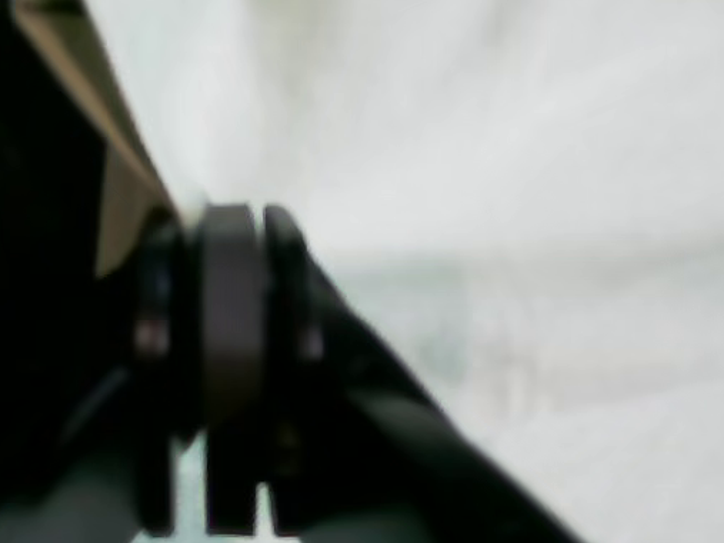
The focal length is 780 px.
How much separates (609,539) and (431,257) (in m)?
0.073

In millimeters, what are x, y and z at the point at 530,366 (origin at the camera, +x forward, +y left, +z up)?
(152, -30, -18)

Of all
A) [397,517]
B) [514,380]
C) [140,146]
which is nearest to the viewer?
[397,517]

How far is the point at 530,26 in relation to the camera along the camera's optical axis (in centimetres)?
13.6

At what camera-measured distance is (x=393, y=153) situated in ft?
0.442

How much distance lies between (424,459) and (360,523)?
0.042 ft

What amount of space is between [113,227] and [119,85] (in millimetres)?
26

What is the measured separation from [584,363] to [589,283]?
0.015 m

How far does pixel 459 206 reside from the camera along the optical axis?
142mm

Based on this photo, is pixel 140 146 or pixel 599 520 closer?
pixel 140 146

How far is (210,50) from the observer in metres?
0.120

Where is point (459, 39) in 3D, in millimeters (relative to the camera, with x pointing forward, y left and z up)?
(133, -15, 38)

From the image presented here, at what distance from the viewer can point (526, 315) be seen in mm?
150

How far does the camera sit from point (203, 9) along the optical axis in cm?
11.7

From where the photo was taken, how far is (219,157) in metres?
0.124

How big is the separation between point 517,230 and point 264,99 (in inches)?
2.06

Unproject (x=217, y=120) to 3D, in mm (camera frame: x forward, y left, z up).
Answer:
(123, 23, 24)

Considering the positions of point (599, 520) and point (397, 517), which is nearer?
point (397, 517)

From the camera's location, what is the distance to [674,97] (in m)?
0.149

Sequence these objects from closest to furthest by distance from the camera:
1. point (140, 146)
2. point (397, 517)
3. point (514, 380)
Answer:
point (397, 517)
point (140, 146)
point (514, 380)

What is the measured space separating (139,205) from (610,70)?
8.3 cm

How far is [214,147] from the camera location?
0.124 metres
